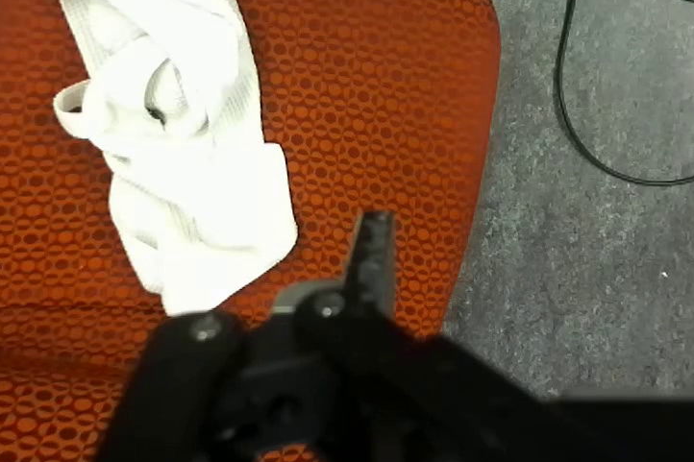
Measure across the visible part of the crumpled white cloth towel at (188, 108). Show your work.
Real size ≈ 15.8 cm
Edge pixels: (102, 152), (258, 74)
Size in the image = √((258 - 102)² + (152 - 74)²) = 174 px
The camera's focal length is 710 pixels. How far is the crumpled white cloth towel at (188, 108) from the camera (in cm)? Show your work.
Depth = focal length · real size / size in the image = 710 · 15.8 / 174 = 64.5 cm
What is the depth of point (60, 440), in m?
0.53
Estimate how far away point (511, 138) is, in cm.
124.7
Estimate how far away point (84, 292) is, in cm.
71.7
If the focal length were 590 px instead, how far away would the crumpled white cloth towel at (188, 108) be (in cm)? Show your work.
Depth = focal length · real size / size in the image = 590 · 15.8 / 174 = 53.6 cm
